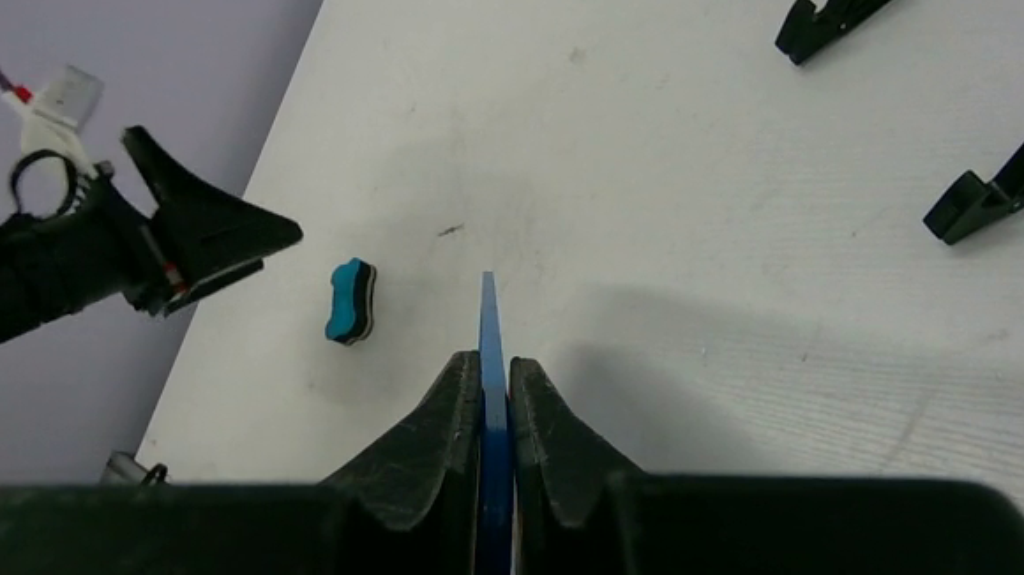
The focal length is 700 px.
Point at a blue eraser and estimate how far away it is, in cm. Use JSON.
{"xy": [353, 279], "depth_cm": 59.3}
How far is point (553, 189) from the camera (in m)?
0.507
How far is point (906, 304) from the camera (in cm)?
32.5
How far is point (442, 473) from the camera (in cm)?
8.1
